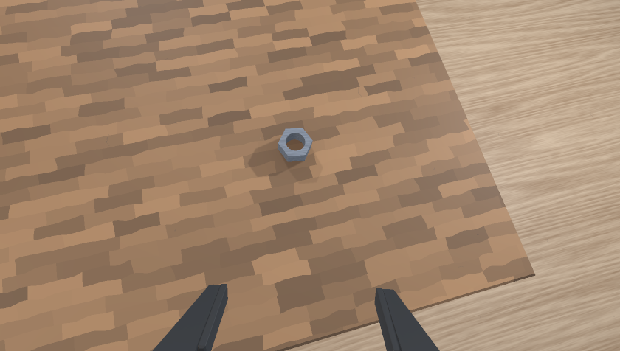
1. Please give distance of the nut located at (297, 136) from pixel (267, 80). No need to be exact.
7 centimeters
2. Work out which of the nut located at (297, 136) and pixel (468, 46) is closer to the camera.
The nut located at (297, 136)
3. which is nearer, pixel (364, 111) or pixel (110, 203)
Pixel (110, 203)
4. How much farther than pixel (417, 290) is pixel (489, 294) from the camera? No need to be exact.
64 centimeters
5. camera to pixel (267, 80) distance pls
No need to be exact.
36 centimeters
6. Determine whether pixel (21, 50) is positioned at a distance of less than 70 centimeters from the camera.
Yes
7. Quick check: how far is pixel (21, 50) from pixel (468, 46)? No need to be exact.
118 centimeters
